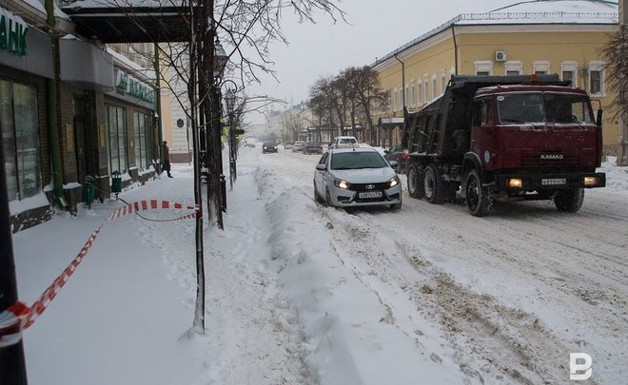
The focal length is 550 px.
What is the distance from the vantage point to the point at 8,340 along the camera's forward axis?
1.95m

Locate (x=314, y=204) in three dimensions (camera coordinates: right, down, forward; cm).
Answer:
(1, 28, 1226)

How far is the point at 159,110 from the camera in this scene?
2414cm

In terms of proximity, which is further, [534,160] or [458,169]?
[458,169]

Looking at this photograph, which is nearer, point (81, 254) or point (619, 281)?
point (81, 254)

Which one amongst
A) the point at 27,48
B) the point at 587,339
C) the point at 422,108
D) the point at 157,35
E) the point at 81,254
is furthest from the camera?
the point at 422,108

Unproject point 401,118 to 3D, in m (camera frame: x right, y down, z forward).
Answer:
(8.45, -7.20, 53.44)

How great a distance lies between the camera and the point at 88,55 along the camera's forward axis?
11.7 m

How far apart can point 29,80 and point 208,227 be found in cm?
470

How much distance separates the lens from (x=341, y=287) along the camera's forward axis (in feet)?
17.5

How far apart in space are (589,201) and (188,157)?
31588 mm

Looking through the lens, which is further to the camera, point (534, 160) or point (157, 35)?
point (157, 35)

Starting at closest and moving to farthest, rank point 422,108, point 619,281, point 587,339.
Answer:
1. point 587,339
2. point 619,281
3. point 422,108

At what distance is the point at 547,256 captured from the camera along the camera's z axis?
7.50 metres

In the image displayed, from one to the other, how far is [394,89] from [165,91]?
30.7 meters

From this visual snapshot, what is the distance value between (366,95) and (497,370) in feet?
196

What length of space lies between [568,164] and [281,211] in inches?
224

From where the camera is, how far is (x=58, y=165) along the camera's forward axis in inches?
448

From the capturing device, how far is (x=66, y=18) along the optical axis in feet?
37.7

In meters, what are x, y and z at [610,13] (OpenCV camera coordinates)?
(24.04, -14.51, 44.66)

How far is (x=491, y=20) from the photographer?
42938mm

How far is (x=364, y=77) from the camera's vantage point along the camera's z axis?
5806 cm

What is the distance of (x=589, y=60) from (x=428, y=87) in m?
13.0
